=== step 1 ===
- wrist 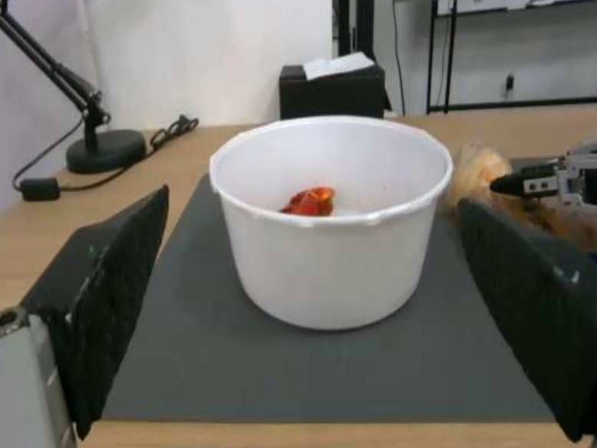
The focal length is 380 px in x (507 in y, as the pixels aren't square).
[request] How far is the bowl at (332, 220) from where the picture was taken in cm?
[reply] 26.0 centimeters
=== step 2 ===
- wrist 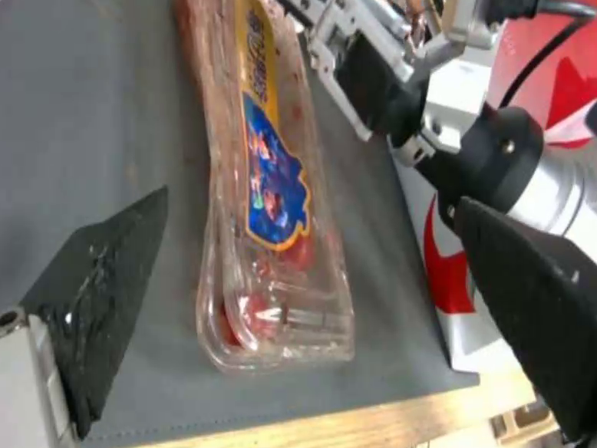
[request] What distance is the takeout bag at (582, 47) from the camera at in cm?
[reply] 30.3 centimeters
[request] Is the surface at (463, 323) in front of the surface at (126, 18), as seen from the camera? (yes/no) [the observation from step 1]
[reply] Yes
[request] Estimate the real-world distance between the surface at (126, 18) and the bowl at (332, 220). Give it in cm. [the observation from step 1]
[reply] 74.2 centimeters
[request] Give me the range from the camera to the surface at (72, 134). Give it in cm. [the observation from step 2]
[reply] 15.5 centimeters
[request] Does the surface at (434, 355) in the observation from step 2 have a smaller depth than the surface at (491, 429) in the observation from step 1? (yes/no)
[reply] No
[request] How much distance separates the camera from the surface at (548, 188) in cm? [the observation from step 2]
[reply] 20.6 centimeters
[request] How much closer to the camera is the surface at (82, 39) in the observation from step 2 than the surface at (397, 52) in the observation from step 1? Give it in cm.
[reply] 273.8 centimeters
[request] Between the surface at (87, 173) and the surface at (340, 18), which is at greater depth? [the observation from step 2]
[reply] The surface at (340, 18)
